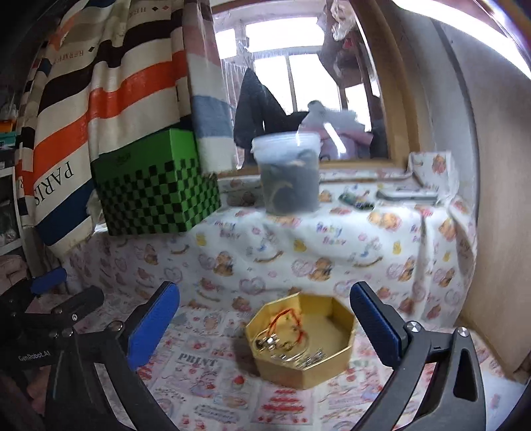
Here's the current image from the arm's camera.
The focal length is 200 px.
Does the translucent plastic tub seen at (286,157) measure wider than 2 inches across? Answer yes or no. Yes.
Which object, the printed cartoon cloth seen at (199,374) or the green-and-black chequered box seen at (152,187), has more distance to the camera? The green-and-black chequered box.
